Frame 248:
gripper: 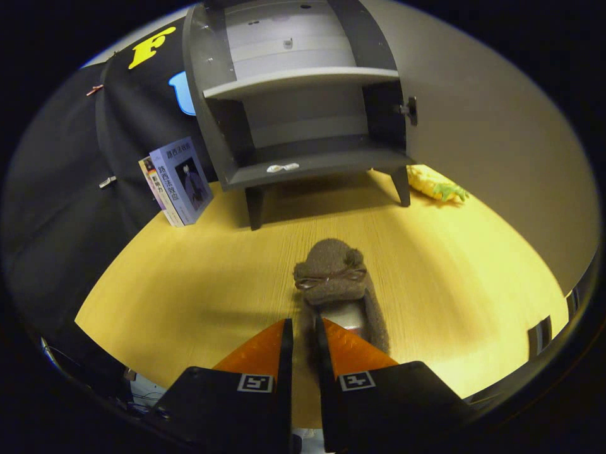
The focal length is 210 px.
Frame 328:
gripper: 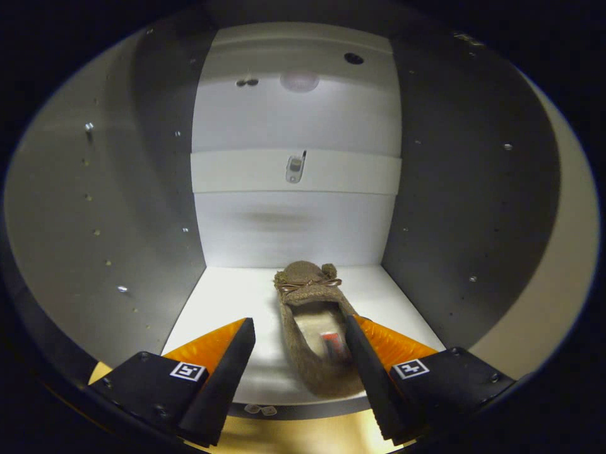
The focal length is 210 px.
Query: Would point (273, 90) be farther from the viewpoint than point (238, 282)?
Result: no
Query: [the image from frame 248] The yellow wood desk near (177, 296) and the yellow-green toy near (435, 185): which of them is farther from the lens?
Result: the yellow-green toy
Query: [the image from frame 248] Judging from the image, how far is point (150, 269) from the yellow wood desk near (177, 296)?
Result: ~137 mm
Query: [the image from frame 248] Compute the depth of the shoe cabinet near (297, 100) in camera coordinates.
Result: ~462 mm
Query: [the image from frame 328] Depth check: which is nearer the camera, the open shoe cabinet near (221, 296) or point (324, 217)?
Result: the open shoe cabinet near (221, 296)
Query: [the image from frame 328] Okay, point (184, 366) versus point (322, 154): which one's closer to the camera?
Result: point (184, 366)
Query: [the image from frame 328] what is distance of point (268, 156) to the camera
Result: ~288 mm
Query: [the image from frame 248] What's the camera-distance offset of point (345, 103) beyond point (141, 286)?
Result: ~175 mm
